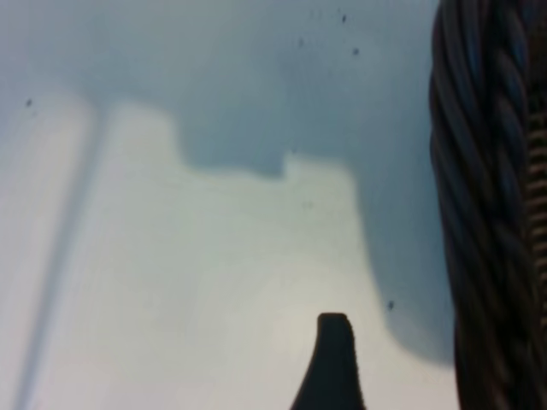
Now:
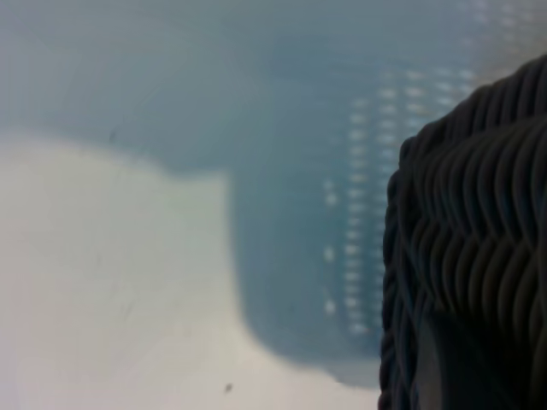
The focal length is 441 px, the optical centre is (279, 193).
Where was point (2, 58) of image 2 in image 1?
out of view
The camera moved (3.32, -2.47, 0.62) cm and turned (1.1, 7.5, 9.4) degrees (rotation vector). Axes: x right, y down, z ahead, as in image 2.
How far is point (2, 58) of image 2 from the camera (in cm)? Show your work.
Match in image 1: out of view, so can't triangulate
Depth: about 17.5 cm
